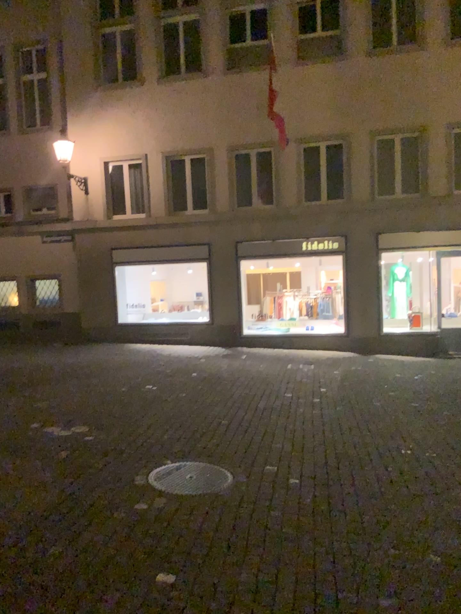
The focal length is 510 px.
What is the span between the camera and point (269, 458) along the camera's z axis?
193 inches

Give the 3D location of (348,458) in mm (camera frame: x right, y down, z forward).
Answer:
(1152, 1534, 4988)

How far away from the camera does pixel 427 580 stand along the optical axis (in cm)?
300

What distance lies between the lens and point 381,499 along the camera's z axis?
4156 millimetres

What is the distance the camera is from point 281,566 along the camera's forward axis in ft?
10.3

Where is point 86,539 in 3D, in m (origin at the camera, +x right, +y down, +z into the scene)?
(-0.93, 1.56, 3.35)

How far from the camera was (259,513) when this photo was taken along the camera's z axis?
384 centimetres

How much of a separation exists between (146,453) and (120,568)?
5.76 feet

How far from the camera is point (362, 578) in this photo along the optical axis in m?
3.03

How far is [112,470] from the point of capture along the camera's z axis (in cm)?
442

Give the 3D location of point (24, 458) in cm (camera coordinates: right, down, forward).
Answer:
(-179, 138, 448)

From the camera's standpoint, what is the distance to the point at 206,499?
13.3 feet

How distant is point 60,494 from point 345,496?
2.26m

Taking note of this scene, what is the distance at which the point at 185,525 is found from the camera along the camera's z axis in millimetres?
3623
